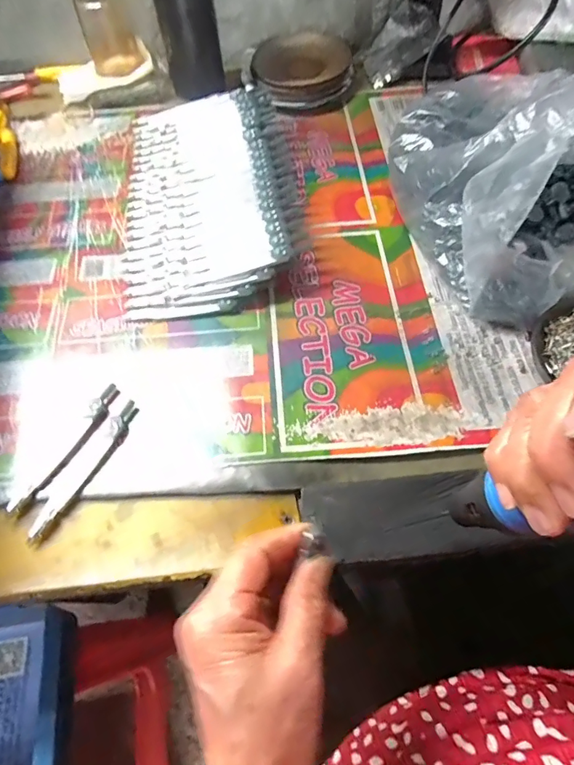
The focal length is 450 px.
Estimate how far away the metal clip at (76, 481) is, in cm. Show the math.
Edges: (136, 406), (28, 542)
Actual size ~ 12.1 cm
Apparent size = sqrt((136 - 28)**2 + (542 - 406)**2) = 174 px
Depth = focal length * actual size / apparent size = 450 * 12.1 / 174 = 31.3 cm
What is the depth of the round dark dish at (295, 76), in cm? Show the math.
Edges: (250, 71), (353, 71)
Actual size ~ 12.8 cm
Apparent size = 353 - 250 = 103 px
Depth = focal length * actual size / apparent size = 450 * 12.8 / 103 = 55.9 cm
